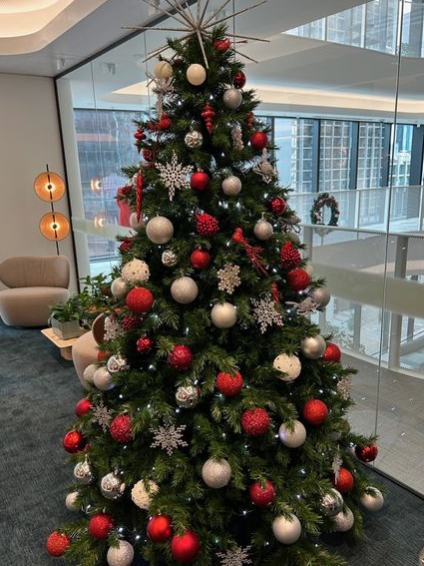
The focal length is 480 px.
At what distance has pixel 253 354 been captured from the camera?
1978mm

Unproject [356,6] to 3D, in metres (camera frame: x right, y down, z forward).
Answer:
(0.79, -1.51, 2.67)

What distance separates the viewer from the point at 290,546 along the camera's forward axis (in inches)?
78.2

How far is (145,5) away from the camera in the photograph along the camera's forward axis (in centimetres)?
382

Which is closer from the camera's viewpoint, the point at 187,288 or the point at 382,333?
the point at 187,288

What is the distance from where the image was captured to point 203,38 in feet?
6.49

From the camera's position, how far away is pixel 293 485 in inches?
78.4

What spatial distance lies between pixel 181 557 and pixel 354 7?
2.83 m

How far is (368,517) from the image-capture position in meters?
2.43

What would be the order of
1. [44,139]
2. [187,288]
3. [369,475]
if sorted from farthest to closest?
[44,139] > [369,475] > [187,288]

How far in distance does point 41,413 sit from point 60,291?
7.54ft

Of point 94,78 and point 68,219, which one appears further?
point 68,219

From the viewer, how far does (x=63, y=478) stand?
2.89m

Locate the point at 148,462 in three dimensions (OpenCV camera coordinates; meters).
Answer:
(-0.27, 0.76, 2.03)

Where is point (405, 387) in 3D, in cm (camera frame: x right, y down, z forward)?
(118, 64, 293)

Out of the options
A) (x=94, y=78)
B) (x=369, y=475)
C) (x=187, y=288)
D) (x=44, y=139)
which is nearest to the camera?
(x=187, y=288)

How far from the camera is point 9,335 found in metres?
5.68

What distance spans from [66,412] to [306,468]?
226 centimetres

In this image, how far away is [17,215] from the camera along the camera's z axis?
6.91m

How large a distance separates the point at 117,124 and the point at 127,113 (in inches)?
10.0

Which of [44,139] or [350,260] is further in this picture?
[44,139]

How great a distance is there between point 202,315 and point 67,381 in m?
2.75

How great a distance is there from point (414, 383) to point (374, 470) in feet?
1.90
